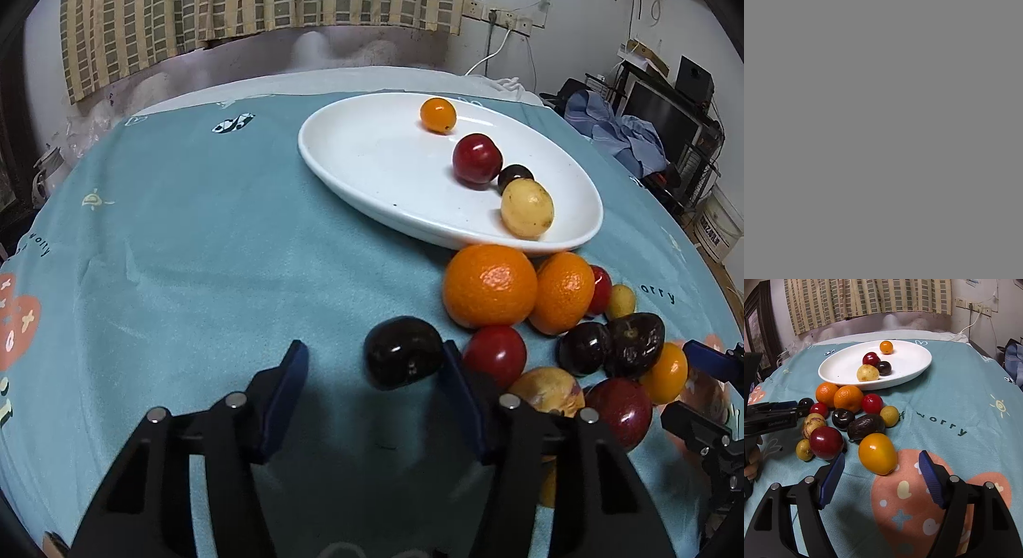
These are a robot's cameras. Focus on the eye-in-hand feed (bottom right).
Checking: how far is the white oval plate seen at (912,365) from my camera right now (mm)? A rough figure will do. Answer: 276
In terms of distance to the camera, which is greater: pixel (925,402) or the yellow-orange tomato seen at (877,452)? Answer: pixel (925,402)
i need the depth for the red plum seen at (826,443)
Report lengths in mm. A rough figure will do. Answer: 129
Is pixel (929,505) less than 200 millimeters from the camera? Answer: yes
Camera-to-pixel (939,485) range (mm)? A rough figure will do. Answer: 68
Tell me if pixel (881,522) is nearer to the camera than 50 millimeters. Answer: no
Between pixel (868,369) and pixel (935,369), how much farther out is the latter (mm)? A rough figure will do. Answer: 41
